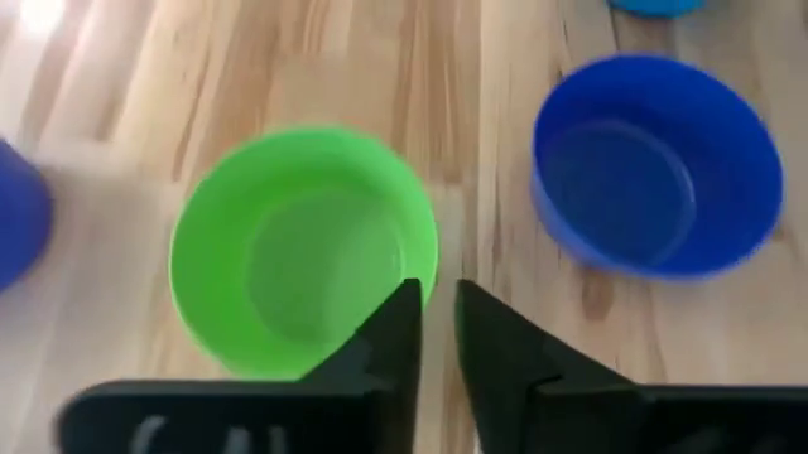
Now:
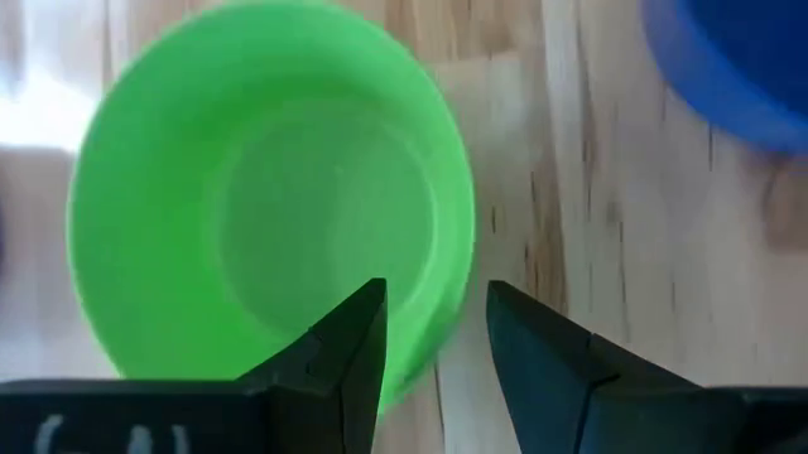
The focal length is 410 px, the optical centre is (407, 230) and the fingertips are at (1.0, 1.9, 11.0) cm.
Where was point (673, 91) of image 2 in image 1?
[542, 224]
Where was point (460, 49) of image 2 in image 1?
[430, 177]
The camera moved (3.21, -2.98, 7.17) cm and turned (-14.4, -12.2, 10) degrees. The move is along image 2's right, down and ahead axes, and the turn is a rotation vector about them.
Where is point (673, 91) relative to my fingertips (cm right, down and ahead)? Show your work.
In image 1: (542, 224)
Lens distortion: small, but there's too little parallax to triangulate reliably
Depth by eye ~ 12.5 cm
Right of the camera = (x - centre x) * depth / focal length = (673 - 407) * 12.5 / 410 = 8.1 cm
Down from the camera = (y - centre y) * depth / focal length = (91 - 230) * 12.5 / 410 = -4.2 cm
Offset = (right, down, depth) - fingertips = (8.1, -4.2, 12.5) - (1.0, 1.9, 11.0) = (7.1, -6.1, 1.5) cm
Between the fingers? no
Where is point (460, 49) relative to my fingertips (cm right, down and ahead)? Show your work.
In image 1: (430, 177)
Lens distortion: small
With the camera's turn undone = (430, 177) rotated by (14.4, 12.2, -10) degrees = (504, 51)
Shift in x = 504 - 460 = 44 px
Pixels from centre = 504 - 407 = 97 px
Depth = (focal length * move right - pixels from centre * move ahead) / shift = (410 * 3.21 - 97 * 7.17) / 44 = (1316.1 - 695.49) / 44 = 620.61 / 44 = 14.1 cm
Right of the camera = (x - centre x) * depth / focal length = (460 - 407) * 14.1 / 410 = 1.8 cm
Down from the camera = (y - centre y) * depth / focal length = (49 - 230) * 14.1 / 410 = -6.2 cm
Offset = (right, down, depth) - fingertips = (1.8, -6.2, 14.1) - (1.0, 1.9, 11.0) = (0.8, -8.1, 3.1) cm
Between the fingers? no
